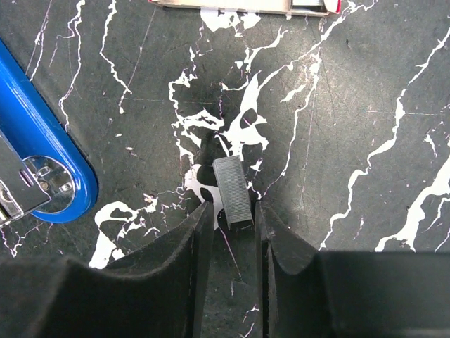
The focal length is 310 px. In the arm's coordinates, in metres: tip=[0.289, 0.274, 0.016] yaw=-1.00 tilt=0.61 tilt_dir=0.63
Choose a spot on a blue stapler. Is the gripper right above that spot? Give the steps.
Blue stapler: at (21, 172)
Going straight down, the gripper lands at: (232, 208)
Gap right in the image ≈ -0.084 m
Gap up in the image ≈ 0.024 m
Image right, in the arm's axes = (cos(yaw), sin(yaw)) = (cos(-1.00), sin(-1.00)) = (0.540, -0.841)
Image up, in the arm's axes = (-sin(yaw), cos(yaw)) = (0.841, 0.540)
Move = gap right · image right + gap up · image up = -0.084 · (0.540, -0.841) + 0.024 · (0.841, 0.540) = (-0.025, 0.084) m
Target = tip + move = (0.289, 0.274) + (-0.025, 0.084) = (0.264, 0.358) m
Distance to move = √((-0.025)² + 0.084²) = 0.088 m
Lined up (within 0.02 m)? 0.088 ≥ 0.02, so no
